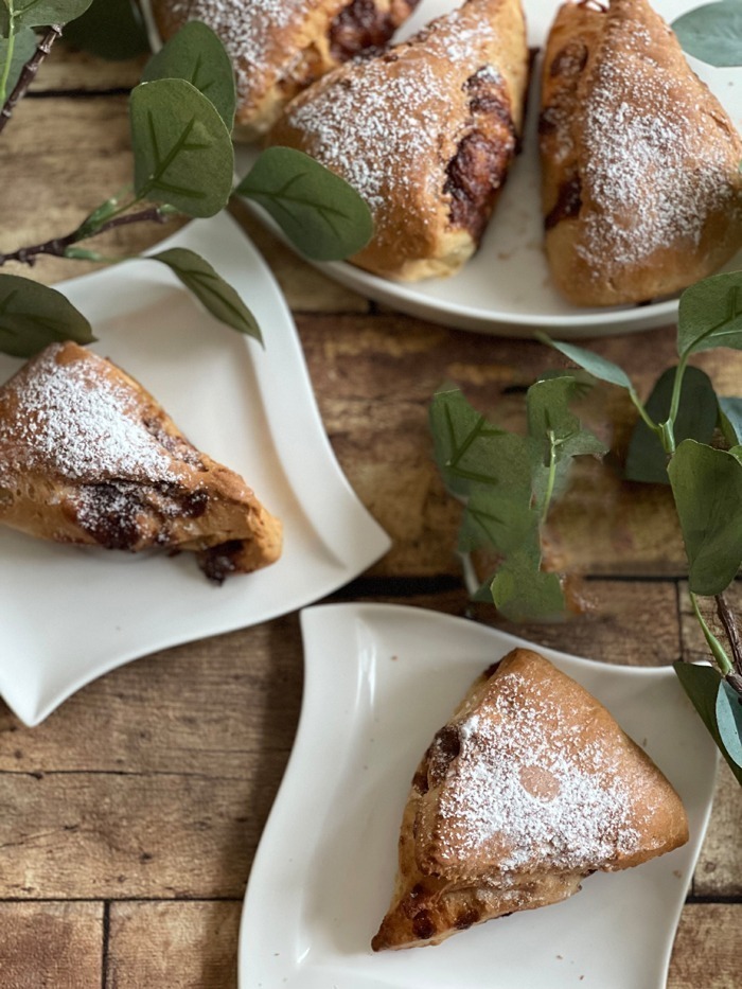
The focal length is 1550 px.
Any idea how wide the green leaf near (180,147) is? No need to be exact. -> 0.04 meters
How big is the green leaf near (180,147) along its longest side? No need to be exact. -> 0.06 meters
